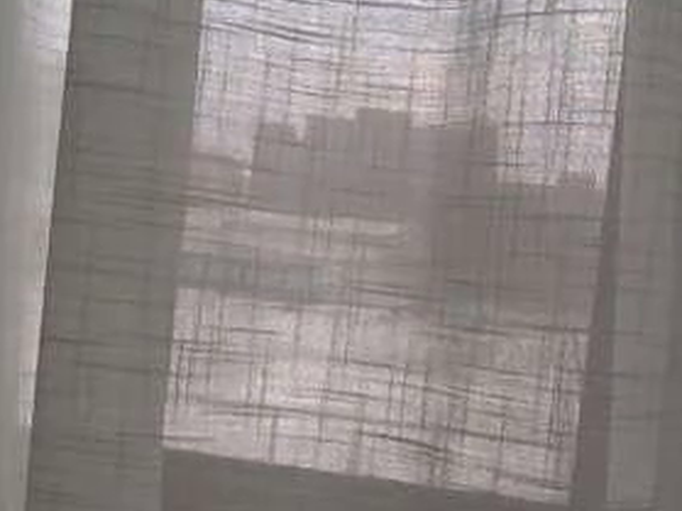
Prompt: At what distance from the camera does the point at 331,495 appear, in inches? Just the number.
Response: 18.9

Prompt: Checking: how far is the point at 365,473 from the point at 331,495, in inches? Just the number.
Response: 0.8

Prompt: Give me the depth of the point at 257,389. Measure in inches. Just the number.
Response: 18.8

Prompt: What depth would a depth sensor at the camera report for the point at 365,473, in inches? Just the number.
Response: 18.8

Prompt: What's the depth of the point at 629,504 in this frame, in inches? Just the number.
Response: 17.2

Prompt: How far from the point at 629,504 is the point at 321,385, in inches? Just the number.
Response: 6.3

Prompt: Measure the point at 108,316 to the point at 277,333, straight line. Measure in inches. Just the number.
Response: 3.2

